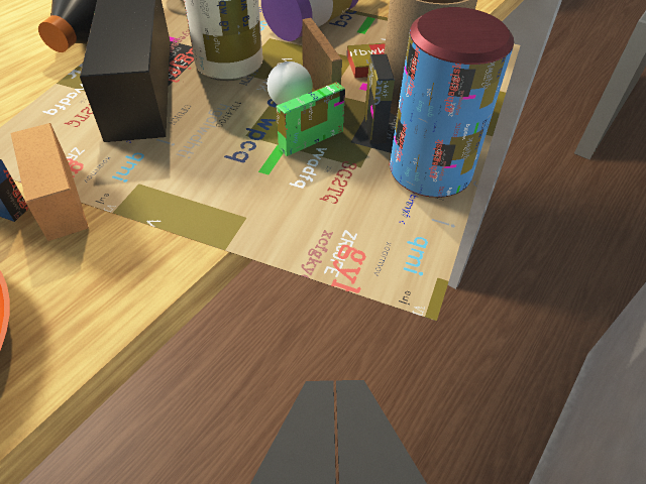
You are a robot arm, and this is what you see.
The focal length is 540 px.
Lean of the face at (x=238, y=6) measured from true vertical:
0°
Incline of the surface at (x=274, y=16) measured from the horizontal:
90°
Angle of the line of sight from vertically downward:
40°
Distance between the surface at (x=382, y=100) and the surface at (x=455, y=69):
10 centimeters
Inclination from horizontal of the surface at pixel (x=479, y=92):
90°
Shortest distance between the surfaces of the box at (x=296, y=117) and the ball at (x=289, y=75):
3 centimeters
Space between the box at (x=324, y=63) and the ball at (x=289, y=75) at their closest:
1 centimeter
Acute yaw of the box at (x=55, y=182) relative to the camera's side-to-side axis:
63°
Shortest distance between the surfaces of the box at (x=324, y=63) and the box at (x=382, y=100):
2 centimeters
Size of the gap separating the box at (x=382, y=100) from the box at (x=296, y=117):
2 centimeters
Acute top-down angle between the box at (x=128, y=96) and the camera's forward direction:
10°
